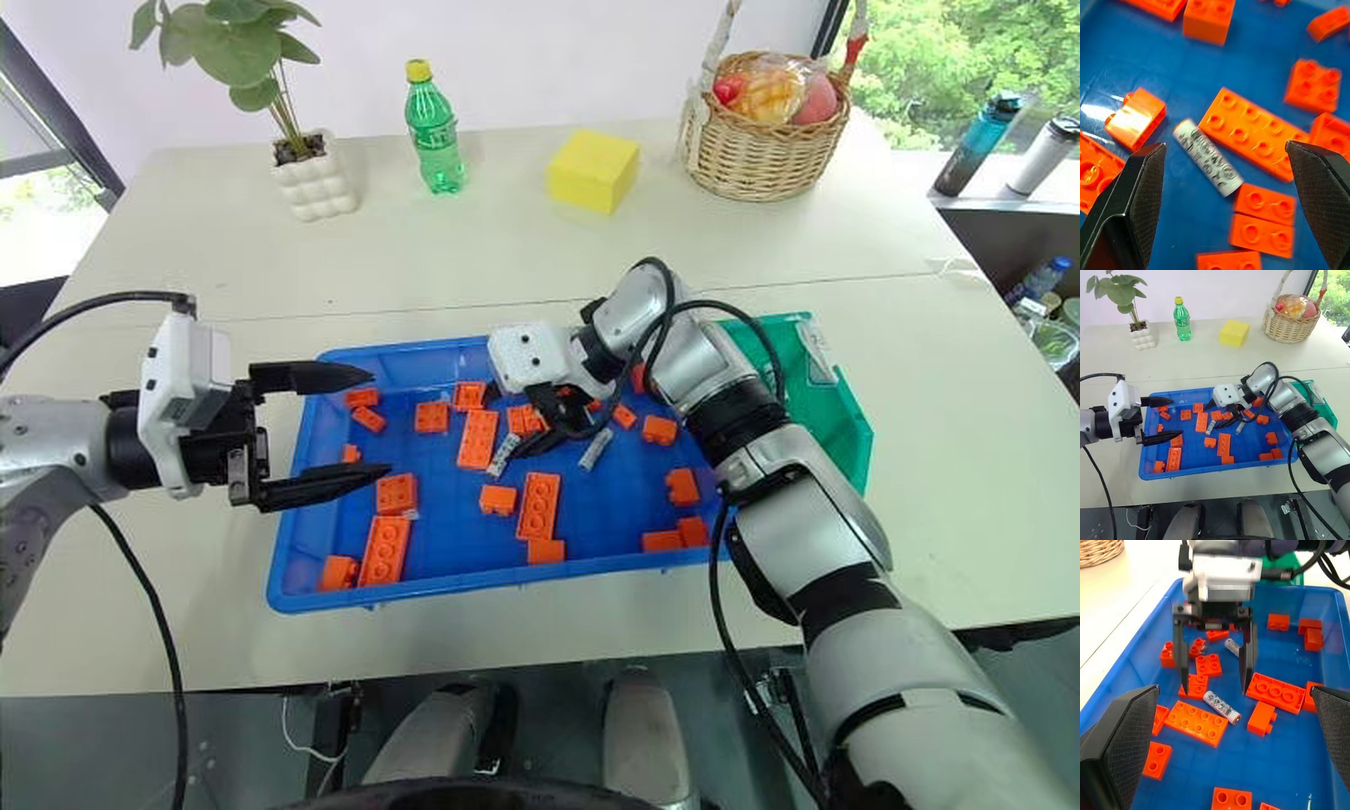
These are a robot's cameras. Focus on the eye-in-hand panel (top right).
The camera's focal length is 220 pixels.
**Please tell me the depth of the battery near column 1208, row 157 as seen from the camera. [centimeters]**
The camera is 12.1 cm from the battery near column 1208, row 157.

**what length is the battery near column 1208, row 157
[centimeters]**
I make the battery near column 1208, row 157 about 4.7 cm.

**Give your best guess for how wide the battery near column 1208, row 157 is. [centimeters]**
Roughly 1.4 cm.

